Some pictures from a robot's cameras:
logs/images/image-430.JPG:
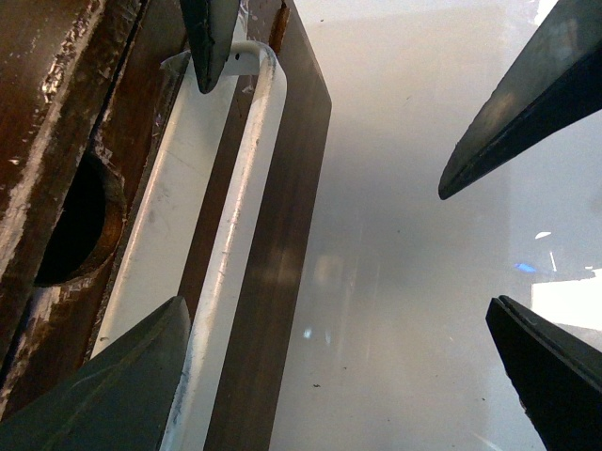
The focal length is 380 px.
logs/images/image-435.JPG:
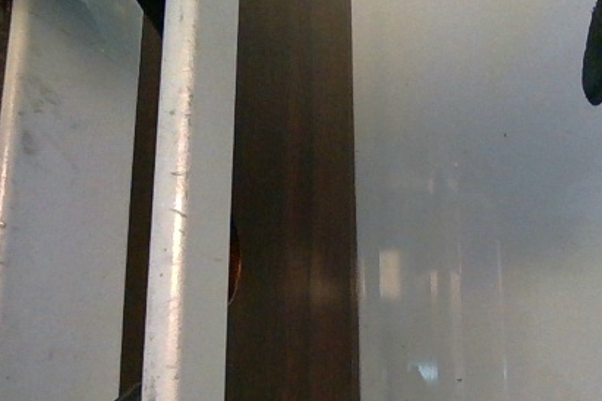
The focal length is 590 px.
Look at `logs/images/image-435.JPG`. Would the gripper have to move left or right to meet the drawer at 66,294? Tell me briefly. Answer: Going by the photo, left.
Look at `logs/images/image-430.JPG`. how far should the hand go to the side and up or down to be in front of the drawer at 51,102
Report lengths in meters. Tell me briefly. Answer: Shift 0.075 meters left and 0.047 meters up.
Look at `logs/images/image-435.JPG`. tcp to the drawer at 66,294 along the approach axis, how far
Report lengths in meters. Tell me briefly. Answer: I'd say 0.008 meters.
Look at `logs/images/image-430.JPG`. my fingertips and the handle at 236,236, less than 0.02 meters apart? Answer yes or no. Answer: No.
